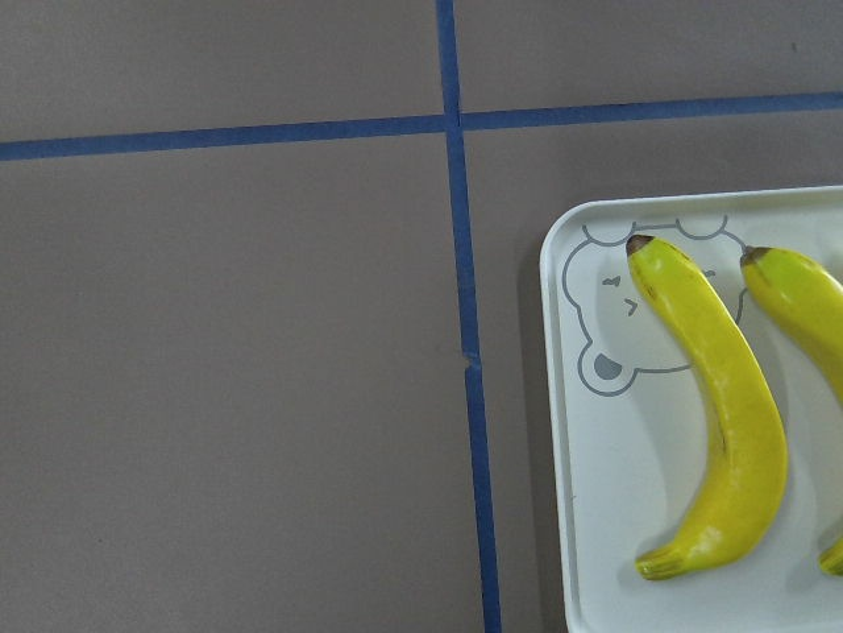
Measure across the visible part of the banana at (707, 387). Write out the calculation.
Physical size ~ 16.3 cm
Edges: (704, 275), (713, 568)
Size in the image = sqrt((713 - 704)**2 + (568 - 275)**2) = 293 px
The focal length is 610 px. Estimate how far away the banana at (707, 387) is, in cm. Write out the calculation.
Depth = focal length * physical size / size in the image = 610 * 16.3 / 293 = 33.9 cm
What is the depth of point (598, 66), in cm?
35.1
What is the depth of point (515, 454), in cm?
35.1
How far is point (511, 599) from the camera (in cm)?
35.2
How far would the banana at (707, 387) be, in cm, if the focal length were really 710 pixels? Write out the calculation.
Depth = focal length * physical size / size in the image = 710 * 16.3 / 293 = 39.5 cm
